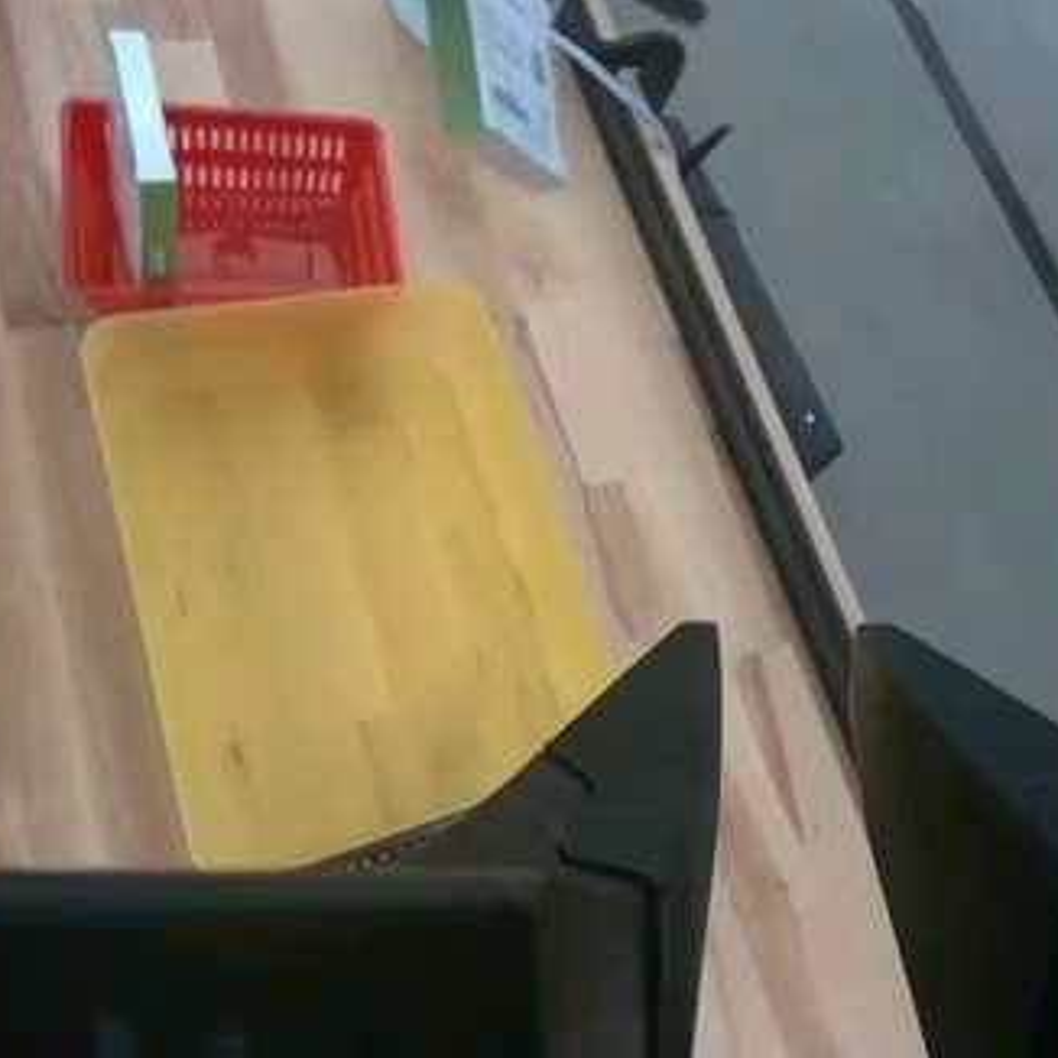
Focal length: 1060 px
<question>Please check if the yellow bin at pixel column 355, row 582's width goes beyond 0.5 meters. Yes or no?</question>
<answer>no</answer>
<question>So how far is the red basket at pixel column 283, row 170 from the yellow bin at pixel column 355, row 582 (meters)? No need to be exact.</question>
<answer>0.23 meters</answer>
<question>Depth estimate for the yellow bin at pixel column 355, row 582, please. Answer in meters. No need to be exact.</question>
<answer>0.52 meters or so.</answer>
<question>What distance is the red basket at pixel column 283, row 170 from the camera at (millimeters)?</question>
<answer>Approximately 576 millimeters.</answer>
